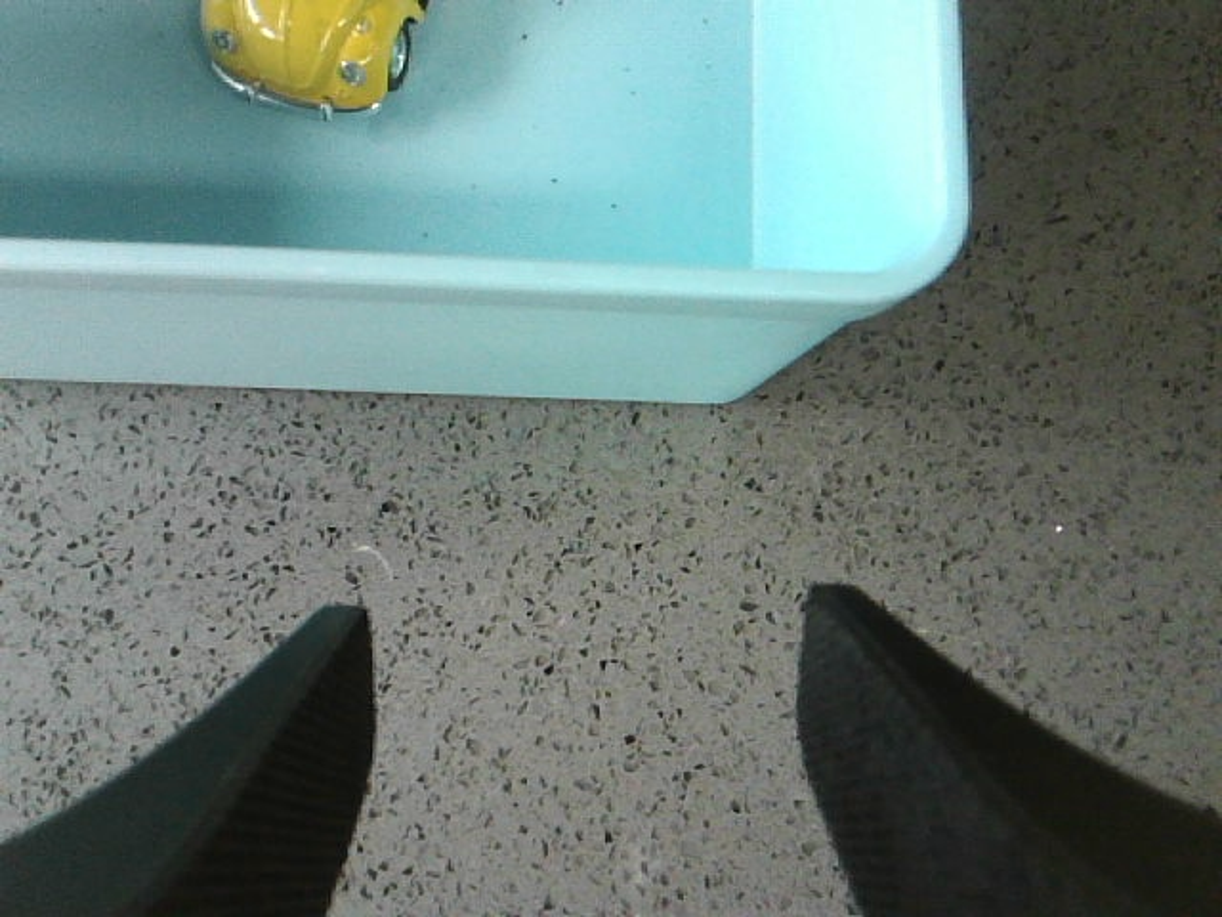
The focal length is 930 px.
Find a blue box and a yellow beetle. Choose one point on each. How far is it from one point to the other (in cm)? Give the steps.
Blue box: at (841, 211), depth ≈ 16.7 cm
Yellow beetle: at (312, 48), depth ≈ 21.4 cm
Gap in the image plane ≈ 11.8 cm
Depth gap = 21.4 - 16.7 = 4.7 cm
Total distance = √(gap in the image plane² + depth gap²) = √(11.8² + 4.7²) = 12.7 cm
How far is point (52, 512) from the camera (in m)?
0.215
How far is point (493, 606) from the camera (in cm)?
21.1
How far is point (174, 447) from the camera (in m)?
0.218
